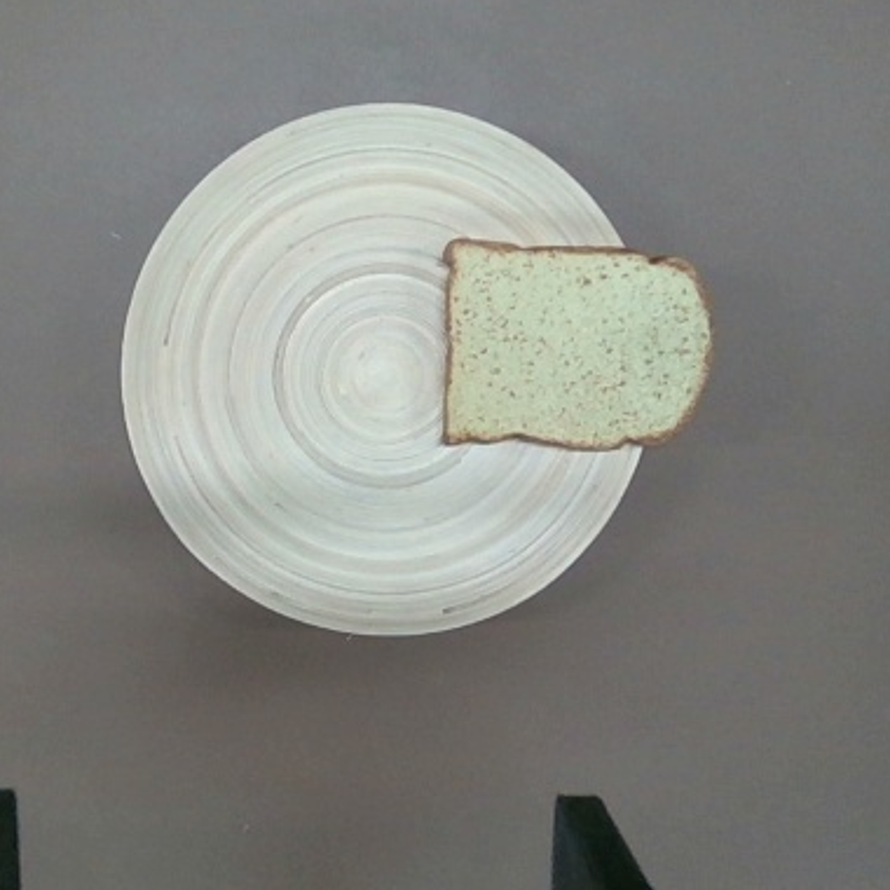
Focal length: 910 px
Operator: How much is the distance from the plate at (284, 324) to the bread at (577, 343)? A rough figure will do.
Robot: Roughly 17cm in a straight line.
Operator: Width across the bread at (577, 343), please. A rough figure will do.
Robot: Around 14cm across.
